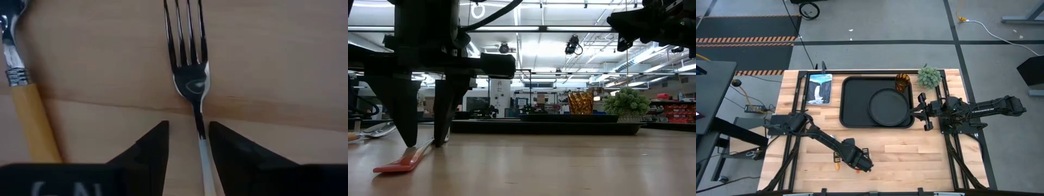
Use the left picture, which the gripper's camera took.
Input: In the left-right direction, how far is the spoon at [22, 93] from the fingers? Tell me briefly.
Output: It comes to 3.7 inches left.
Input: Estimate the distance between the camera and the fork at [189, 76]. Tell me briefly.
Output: I'd estimate 3.9 inches.
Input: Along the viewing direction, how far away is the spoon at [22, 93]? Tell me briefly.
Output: Its depth is about 3.7 inches.
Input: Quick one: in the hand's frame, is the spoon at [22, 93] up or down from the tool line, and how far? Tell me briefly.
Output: That's 1.0 inches up, gripper frame.
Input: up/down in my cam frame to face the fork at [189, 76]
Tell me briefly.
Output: Up in the wrist-cam view.
